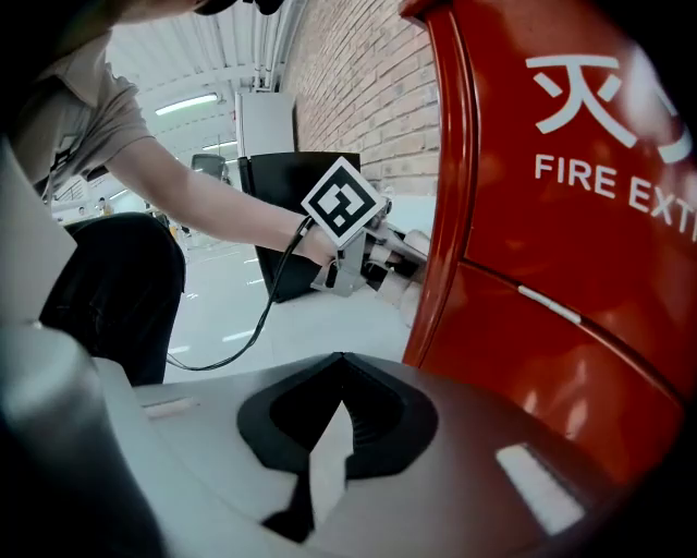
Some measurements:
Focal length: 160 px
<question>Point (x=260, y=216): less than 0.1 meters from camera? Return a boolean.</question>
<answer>false</answer>
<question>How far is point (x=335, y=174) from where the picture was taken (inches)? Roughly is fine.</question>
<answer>It's about 6 inches away.</answer>
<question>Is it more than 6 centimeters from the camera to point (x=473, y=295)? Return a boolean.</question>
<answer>true</answer>
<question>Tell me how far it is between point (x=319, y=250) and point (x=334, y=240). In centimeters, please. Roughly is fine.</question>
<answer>approx 5 centimeters</answer>
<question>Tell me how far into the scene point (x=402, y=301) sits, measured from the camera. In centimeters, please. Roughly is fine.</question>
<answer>Estimated at 22 centimeters.</answer>
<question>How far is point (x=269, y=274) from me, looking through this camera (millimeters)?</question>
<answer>It's 545 millimeters away.</answer>
